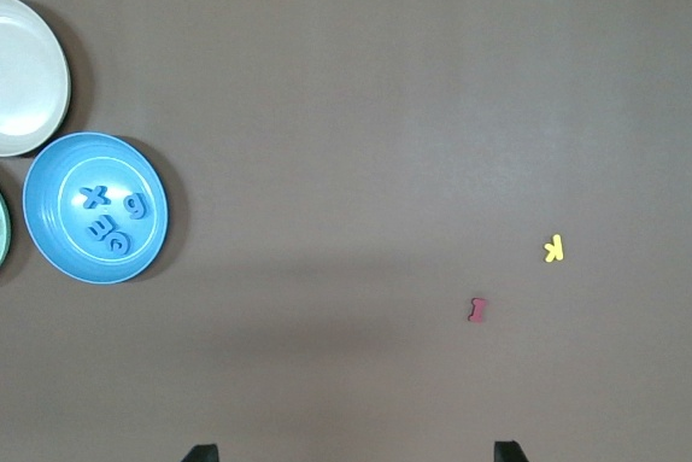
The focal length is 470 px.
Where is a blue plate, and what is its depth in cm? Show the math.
Location: (58, 179)
Opposite edges: (96, 133), (96, 284)
Size in pixels = 284 - 133 = 151 px
True size ~ 19.9 cm
Distance from the camera = focal length * true size / size in pixels = 470 * 19.9 / 151 = 61.9 cm
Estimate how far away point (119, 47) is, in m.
0.597
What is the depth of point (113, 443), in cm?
69.1
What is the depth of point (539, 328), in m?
0.620
